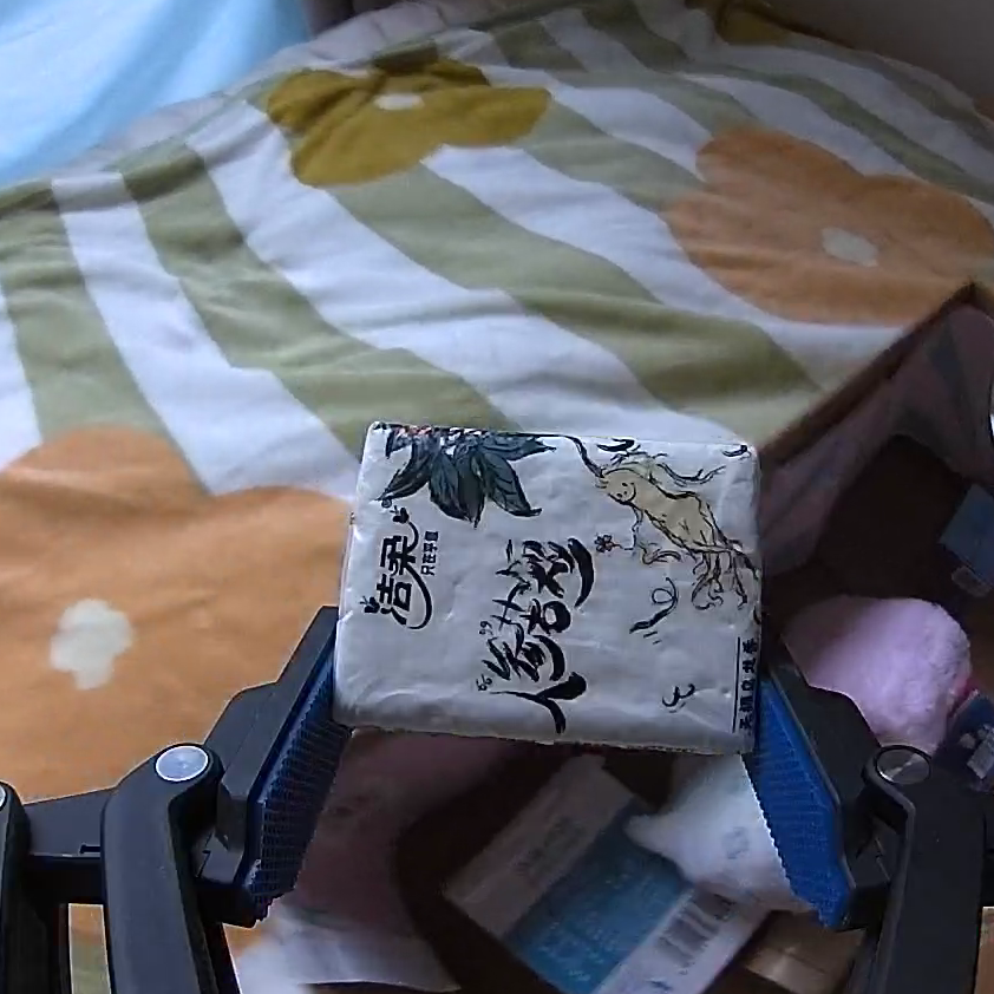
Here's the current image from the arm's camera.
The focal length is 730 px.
1. Listing them right to left as the camera sees them, which should I name first, the pale plush toy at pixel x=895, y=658 or the white tissue pack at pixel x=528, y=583?
The pale plush toy.
2. If a sheet were pulled sideways across the picture so it covered the pale plush toy before the white tissue pack, which side would it come from, right or left?
Right.
3. Towing the pale plush toy and the white tissue pack away from the lens together, is the pale plush toy the trailing one?
No.
4. Would a camera move just long enough to touch the pale plush toy be too short to touch the white tissue pack?
No.
